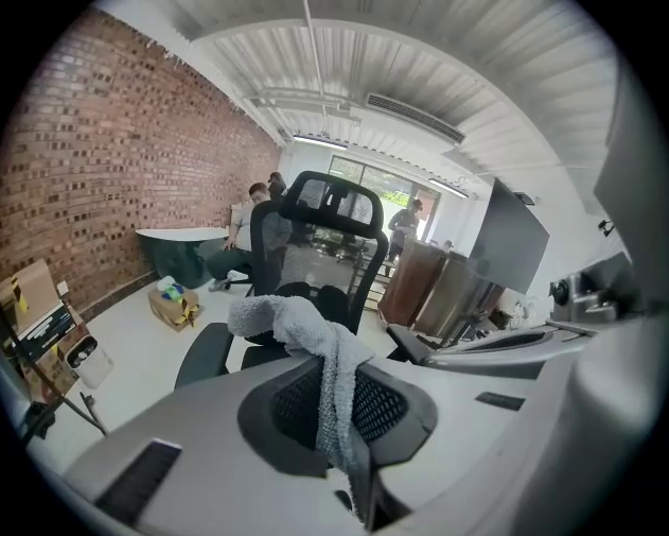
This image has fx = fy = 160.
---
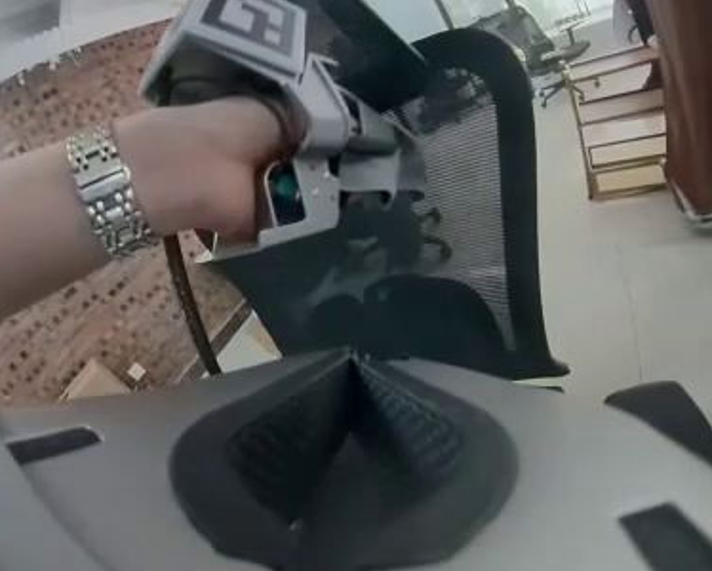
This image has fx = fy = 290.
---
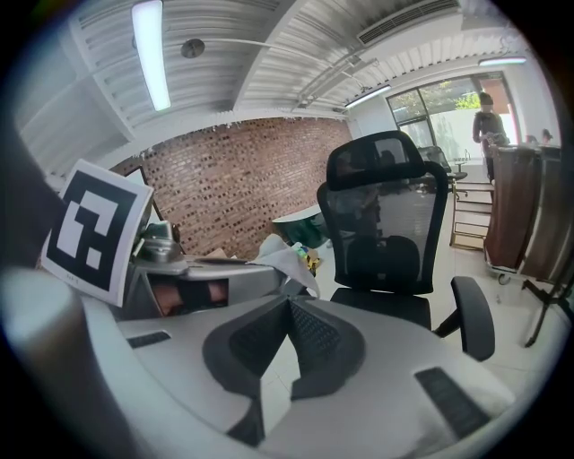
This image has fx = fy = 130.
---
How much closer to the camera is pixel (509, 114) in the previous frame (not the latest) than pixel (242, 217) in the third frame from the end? 1.20 m
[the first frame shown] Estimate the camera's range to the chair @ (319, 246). Approximately 0.49 m
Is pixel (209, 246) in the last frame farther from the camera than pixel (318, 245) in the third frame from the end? Yes
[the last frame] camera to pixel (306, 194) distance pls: Approximately 2.60 m
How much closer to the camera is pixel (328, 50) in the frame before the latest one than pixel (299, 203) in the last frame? 2.31 m
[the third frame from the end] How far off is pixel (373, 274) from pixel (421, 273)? Approximately 1.02 m
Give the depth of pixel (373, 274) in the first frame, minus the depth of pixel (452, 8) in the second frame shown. -1.69 m
